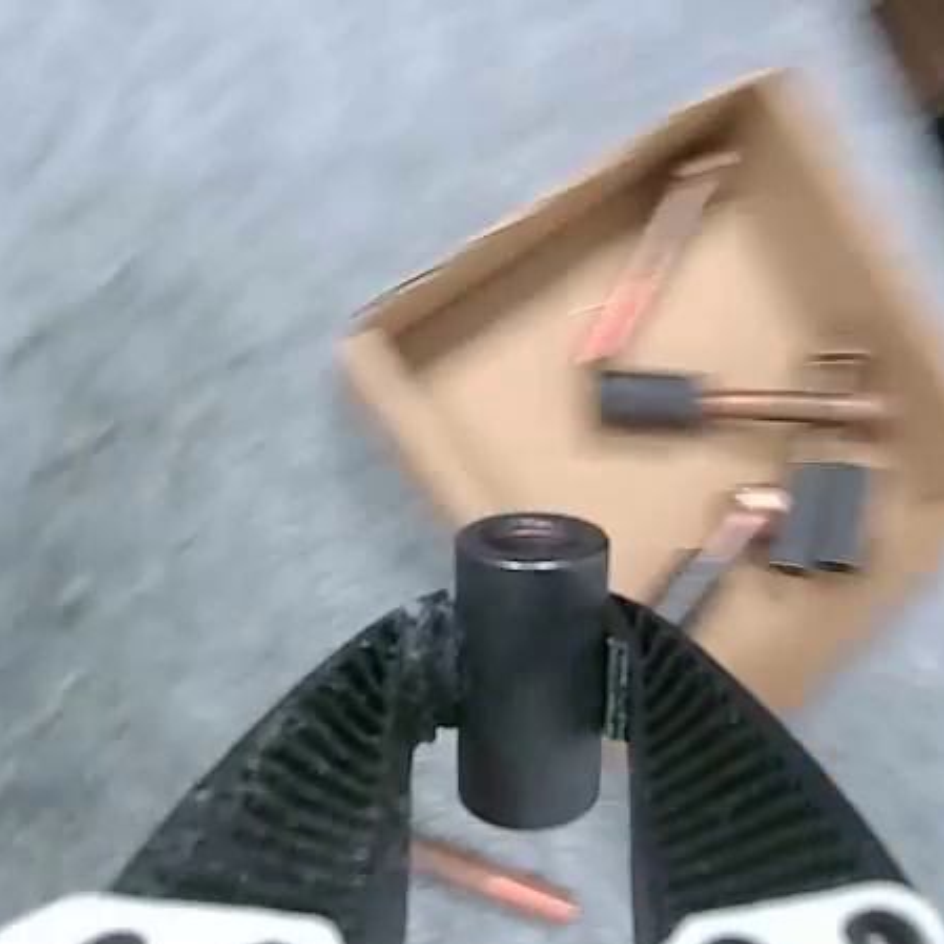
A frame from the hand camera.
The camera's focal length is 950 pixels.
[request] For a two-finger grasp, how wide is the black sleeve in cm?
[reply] About 2.0 centimetres.
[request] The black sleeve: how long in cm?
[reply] About 4.3 centimetres.
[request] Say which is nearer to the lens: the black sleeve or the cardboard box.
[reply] The black sleeve.
